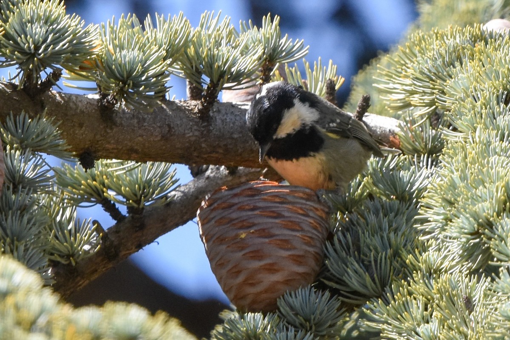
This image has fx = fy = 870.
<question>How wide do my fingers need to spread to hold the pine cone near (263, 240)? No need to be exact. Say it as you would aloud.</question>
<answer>Six centimetres</answer>
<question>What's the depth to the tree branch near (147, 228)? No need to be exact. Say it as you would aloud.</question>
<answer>Forty-seven centimetres</answer>
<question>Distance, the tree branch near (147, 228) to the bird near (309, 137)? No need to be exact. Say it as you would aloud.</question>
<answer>Twelve centimetres</answer>
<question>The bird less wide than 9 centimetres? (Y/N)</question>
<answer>Y</answer>
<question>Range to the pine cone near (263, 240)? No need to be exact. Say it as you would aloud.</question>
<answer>Thirty-eight centimetres</answer>
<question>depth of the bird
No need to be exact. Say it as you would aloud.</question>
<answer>Fifty-four centimetres</answer>
